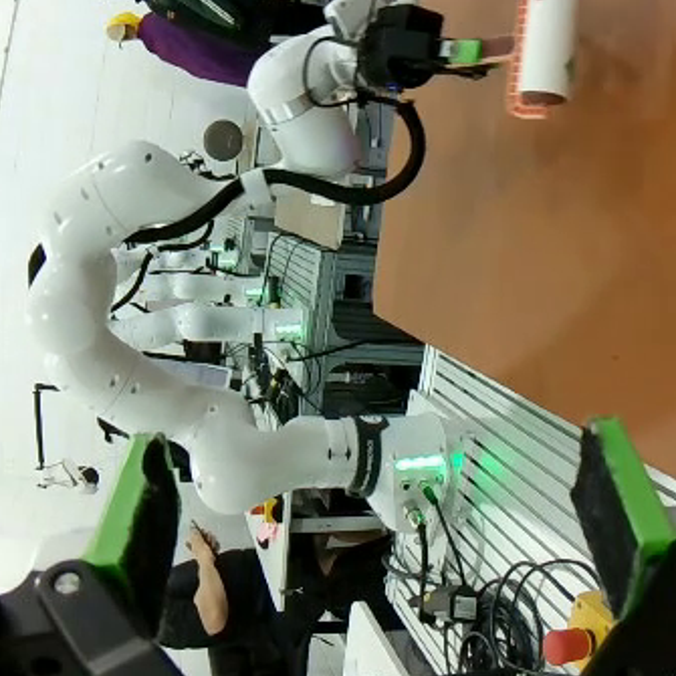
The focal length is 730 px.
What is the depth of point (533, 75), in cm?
62.2
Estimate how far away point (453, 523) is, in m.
1.055
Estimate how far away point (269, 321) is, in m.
2.304
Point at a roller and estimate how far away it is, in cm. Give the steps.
Position in the image: (539, 81)
Edges: (516, 41), (574, 48)
Apparent span = sqrt((574 - 516)^2 + (48 - 41)^2) = 58 px
Physical span ≈ 5.2 cm
Depth = focal length * physical span / apparent span = 730 * 5.2 / 58 = 65.4 cm
